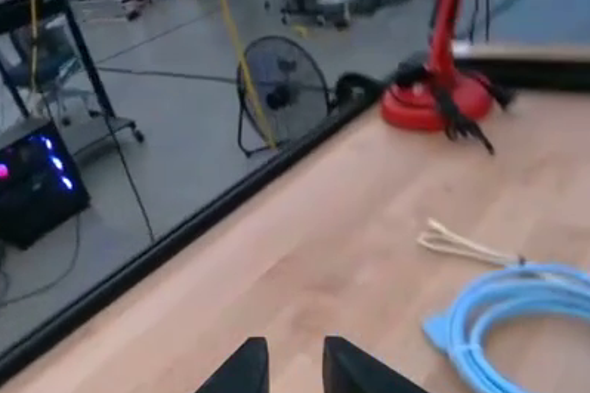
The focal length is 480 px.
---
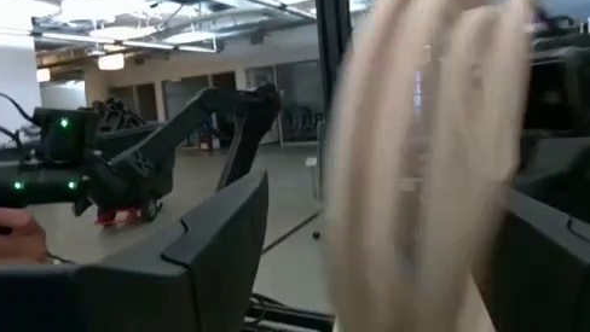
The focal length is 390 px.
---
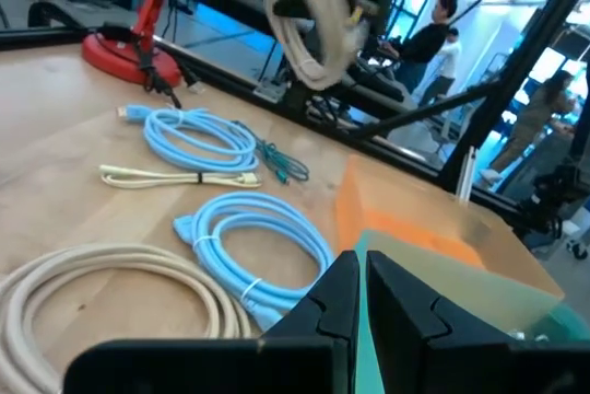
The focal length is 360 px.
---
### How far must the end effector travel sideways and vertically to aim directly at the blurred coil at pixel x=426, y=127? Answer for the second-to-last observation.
Jog 10 mm to the right and 27 mm up.

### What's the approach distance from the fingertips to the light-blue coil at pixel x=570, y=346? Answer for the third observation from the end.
Around 210 mm forward.

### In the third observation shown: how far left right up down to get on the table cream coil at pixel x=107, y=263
Move 173 mm to the left and 76 mm down to align with the table cream coil at pixel x=107, y=263.

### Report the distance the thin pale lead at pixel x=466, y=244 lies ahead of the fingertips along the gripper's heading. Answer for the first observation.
About 336 mm along the axis.

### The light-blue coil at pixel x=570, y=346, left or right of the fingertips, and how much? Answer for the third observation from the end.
223 mm to the right, approximately.

